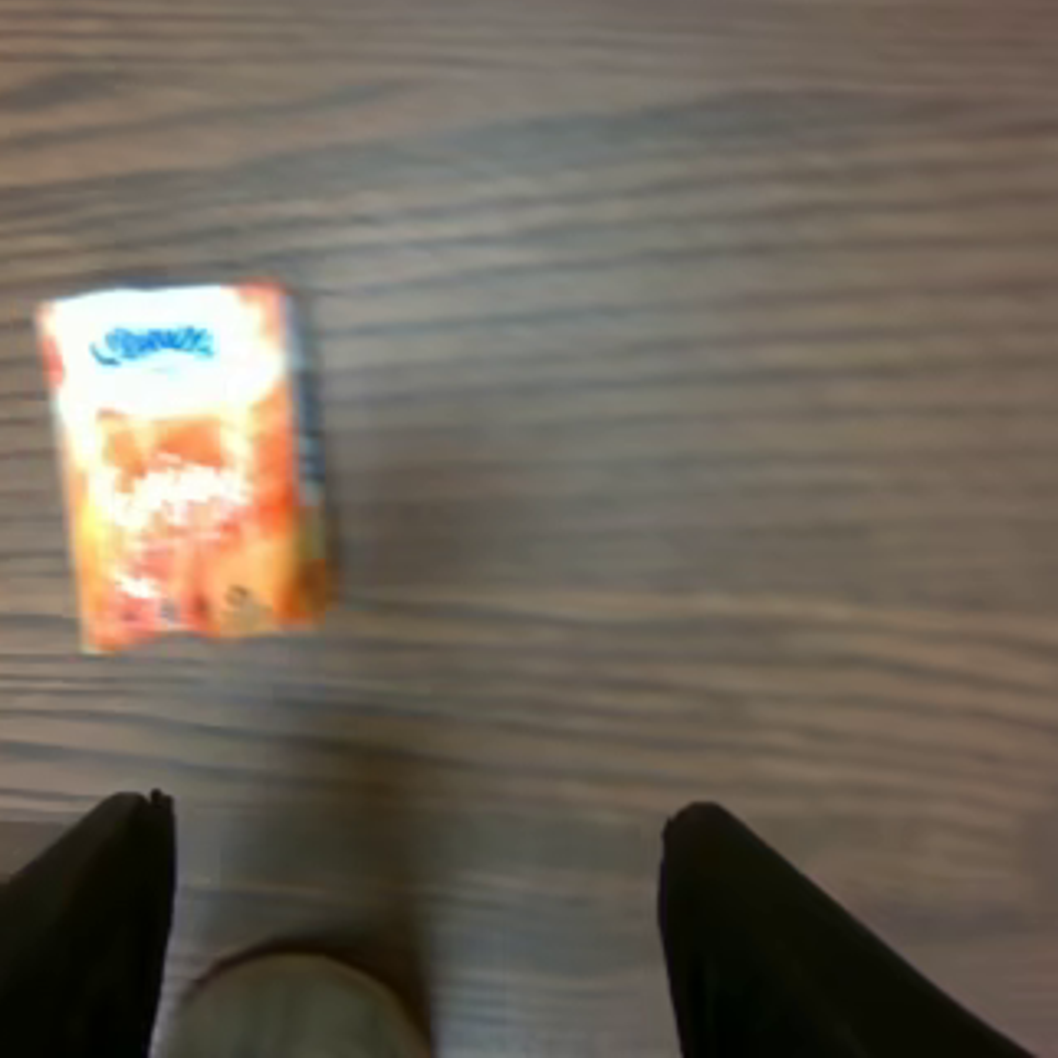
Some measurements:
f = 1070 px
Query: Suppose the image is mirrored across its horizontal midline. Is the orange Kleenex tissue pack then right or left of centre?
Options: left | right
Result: left
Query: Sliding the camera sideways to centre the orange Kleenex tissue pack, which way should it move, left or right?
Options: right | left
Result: left
